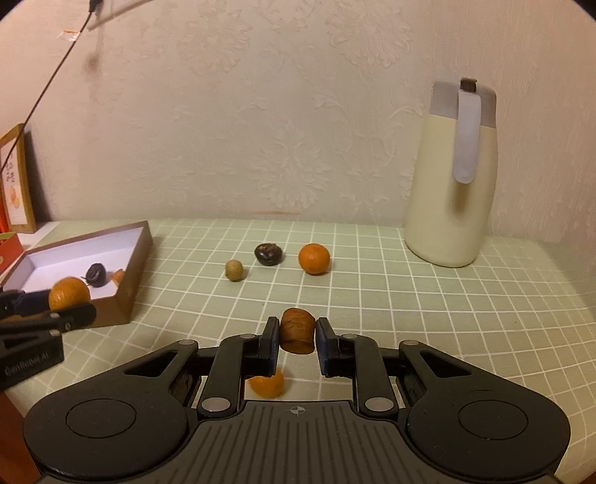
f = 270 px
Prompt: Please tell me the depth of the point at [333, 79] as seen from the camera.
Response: It's 0.389 meters away.

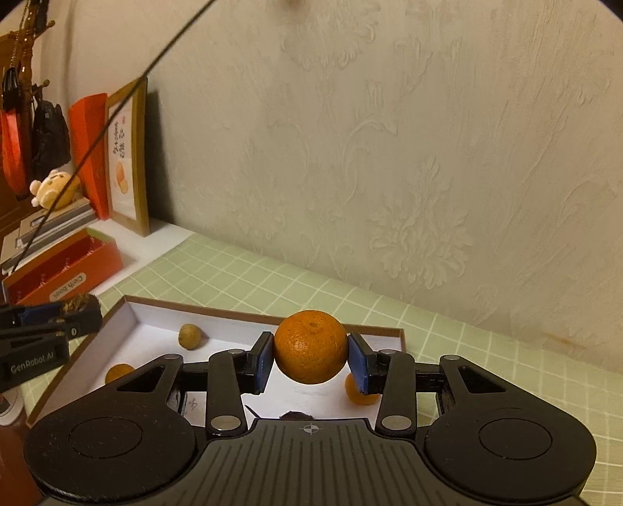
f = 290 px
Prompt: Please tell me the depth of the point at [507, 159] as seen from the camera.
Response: It's 0.236 meters away.

